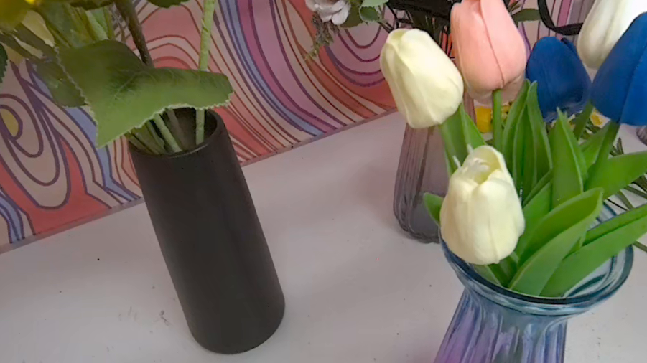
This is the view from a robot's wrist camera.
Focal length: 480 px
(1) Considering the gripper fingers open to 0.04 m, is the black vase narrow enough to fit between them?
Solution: No.
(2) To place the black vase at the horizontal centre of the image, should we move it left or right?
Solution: right
